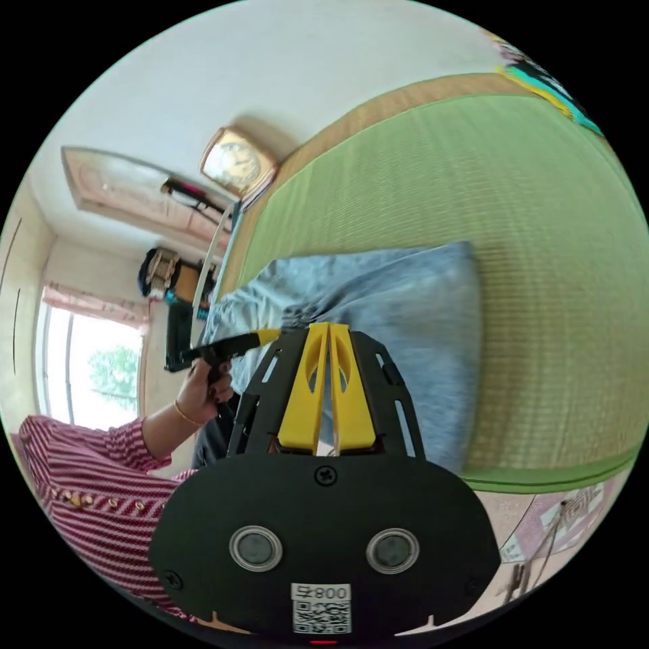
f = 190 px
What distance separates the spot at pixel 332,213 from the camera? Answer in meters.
0.439 meters
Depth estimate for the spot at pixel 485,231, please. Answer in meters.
0.197 meters
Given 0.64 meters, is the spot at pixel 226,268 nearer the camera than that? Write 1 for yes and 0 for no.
0
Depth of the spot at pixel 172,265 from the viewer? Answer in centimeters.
193.9 centimeters
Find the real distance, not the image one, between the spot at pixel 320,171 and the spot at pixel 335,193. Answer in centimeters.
20.9 centimeters
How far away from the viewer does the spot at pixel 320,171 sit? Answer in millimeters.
534 millimeters
